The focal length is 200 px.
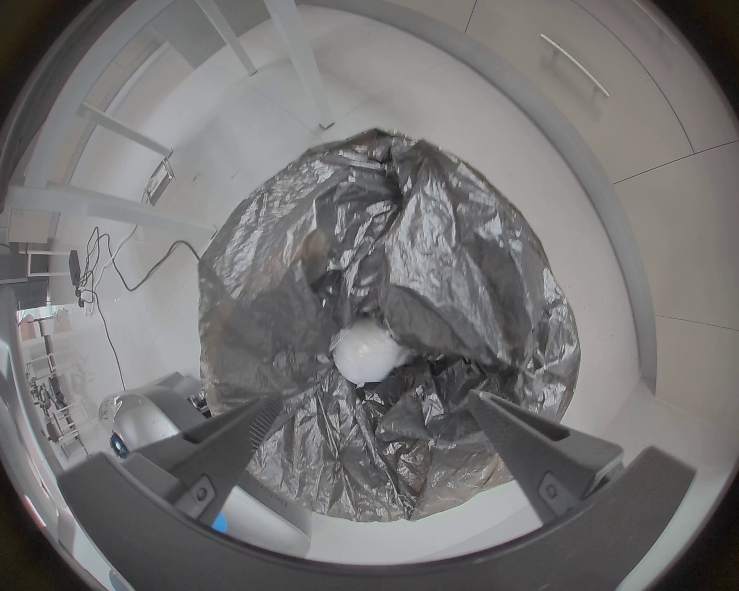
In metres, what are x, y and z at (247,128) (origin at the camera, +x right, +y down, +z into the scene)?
(-0.283, -0.385, 0.329)

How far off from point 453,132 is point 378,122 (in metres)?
0.152

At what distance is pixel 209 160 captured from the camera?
0.336 metres

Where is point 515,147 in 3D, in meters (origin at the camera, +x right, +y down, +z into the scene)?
(0.319, -0.322, 0.310)

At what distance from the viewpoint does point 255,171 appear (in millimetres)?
335

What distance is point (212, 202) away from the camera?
34.1cm

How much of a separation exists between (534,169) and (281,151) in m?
0.542

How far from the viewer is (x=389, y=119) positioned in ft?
1.047

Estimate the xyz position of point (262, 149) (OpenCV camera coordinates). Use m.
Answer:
(-0.228, -0.310, 0.331)

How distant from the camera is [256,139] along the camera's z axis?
1.083 ft

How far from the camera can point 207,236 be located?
13.28 inches

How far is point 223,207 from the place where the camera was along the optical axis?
0.341m

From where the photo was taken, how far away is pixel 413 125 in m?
0.318

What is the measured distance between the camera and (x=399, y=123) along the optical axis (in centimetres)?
31.9
